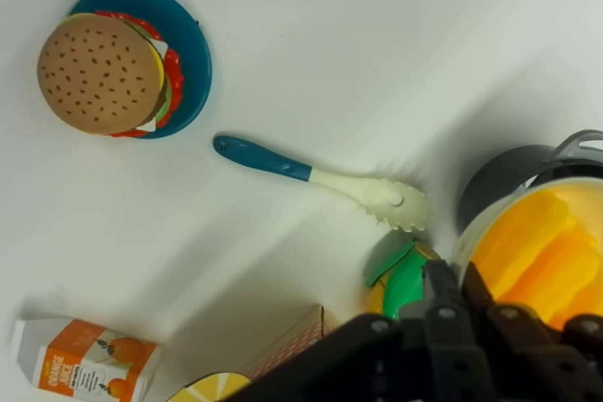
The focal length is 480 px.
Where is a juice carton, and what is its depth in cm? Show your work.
Location: (83, 362)
Endpoints: (12, 341), (151, 379)
Apparent size = √((151 - 12)² + (379 - 341)²) = 144 px
True size ≈ 11.3 cm
Depth = focal length × true size / apparent size = 480 × 11.3 / 144 = 37.7 cm
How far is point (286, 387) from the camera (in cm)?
9.8
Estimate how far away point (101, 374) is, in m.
0.361
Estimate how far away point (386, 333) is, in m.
0.117
